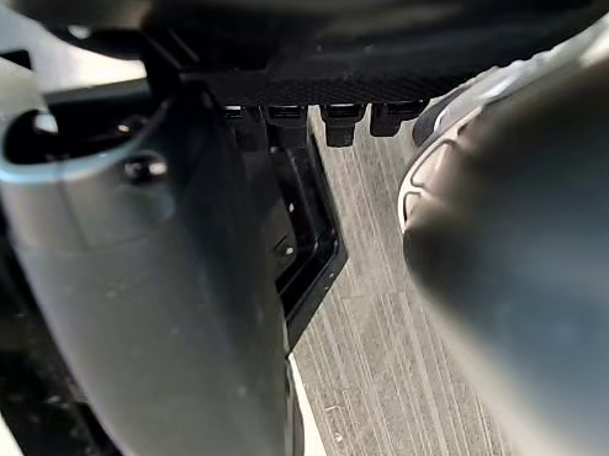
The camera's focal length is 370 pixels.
(1) How far does pixel [488, 5] lie from the point of view of this shot? [inches]
Solution: about 1.8 inches
(2) Depth of pixel [377, 300] from the viewer? [inches]
Solution: about 28.2 inches
(3) Camera distance of pixel [331, 329]? [inches]
Solution: about 30.7 inches
(4) In this picture, how far from the camera is pixel [408, 78]? [inches]
Solution: about 2.7 inches
(5) What's the camera's distance to pixel [583, 270]? [inches]
Solution: about 5.0 inches
(6) What is the distance between the camera and pixel [536, 264]? [inches]
Solution: about 5.7 inches
(7) From this vantage point, how far off is pixel [207, 296]? [inches]
Solution: about 2.2 inches
